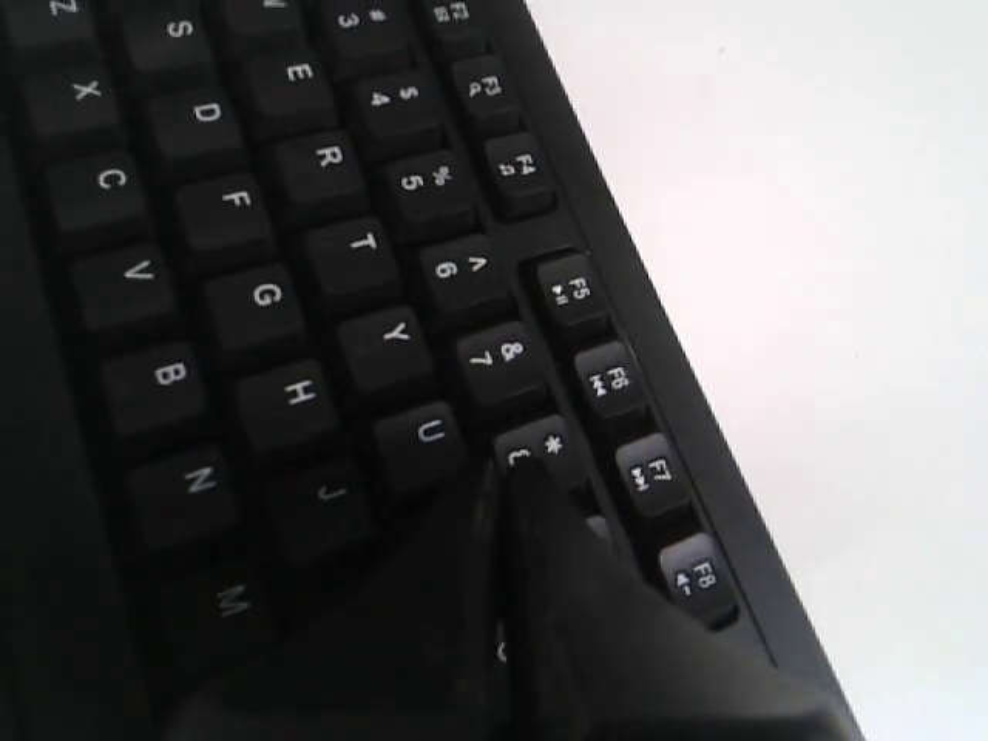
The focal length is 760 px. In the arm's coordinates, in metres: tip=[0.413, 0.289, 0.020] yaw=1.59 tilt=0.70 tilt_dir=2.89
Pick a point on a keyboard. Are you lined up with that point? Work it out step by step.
Keyboard: at (320, 263)
Where the gripper would land if lowered vertically: (486, 555)
Gap right in the image ≈ -0.031 m
Gap up in the image ≈ 0.052 m
Image right, in the arm's axes = (cos(yaw), sin(yaw)) = (cos(1.59), sin(1.59)) = (-0.019, 1.000)
Image up, in the arm's axes = (-sin(yaw), cos(yaw)) = (-1.000, -0.019)
Move = gap right × image right + gap up × image up = -0.031 × (-0.019, 1.000) + 0.052 × (-1.000, -0.019) = (-0.051, -0.032) m
Goal = tip + move = (0.413, 0.289) + (-0.051, -0.032) = (0.362, 0.257) m
Length of the move = √((-0.051)² + (-0.032)²) = 0.060 m
Lined up (within 0.02 m)? 0.060 ≥ 0.02, so no
